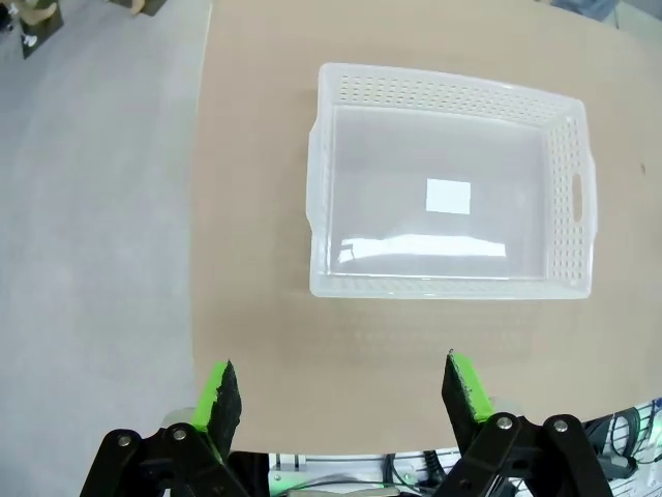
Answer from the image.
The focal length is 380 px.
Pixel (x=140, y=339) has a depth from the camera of 125.3 centimeters.
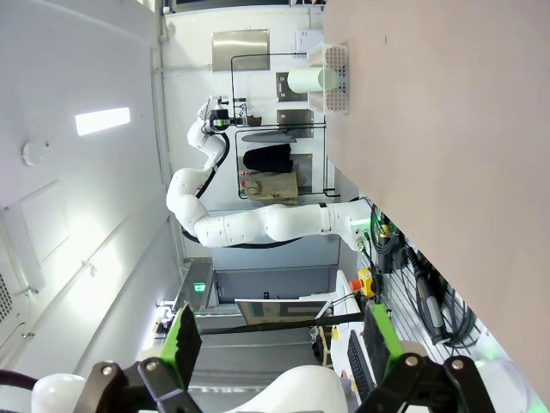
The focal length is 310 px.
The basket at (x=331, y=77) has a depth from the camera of 81.5 centimeters.
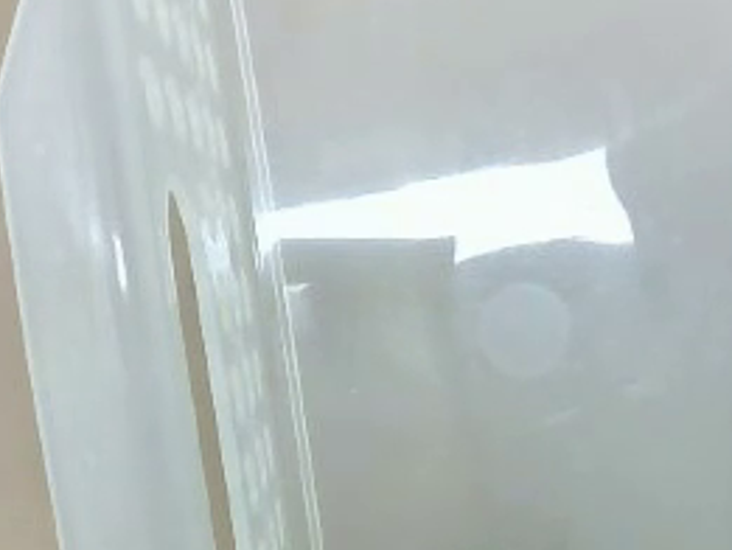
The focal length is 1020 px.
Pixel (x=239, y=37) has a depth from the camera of 19.0 centimeters.
